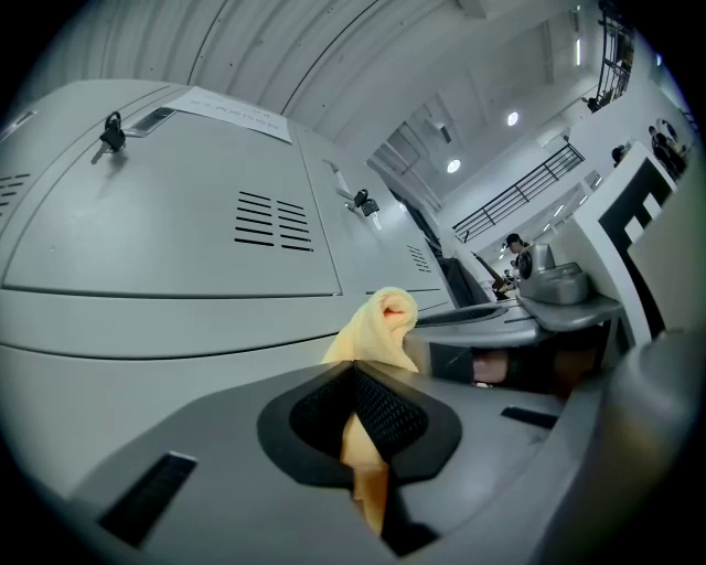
Measured from the camera, the closer of point [380, 166] and point [487, 185] is point [380, 166].
The distance from the camera to point [204, 247] is 0.08m.
Measured from the camera, the closer of point [423, 172] and point [384, 275] is point [384, 275].
The actual distance between point [487, 185] and point [384, 275] is close to 6.75m.
Point [456, 212] lies at roughly 5.07m from the camera.
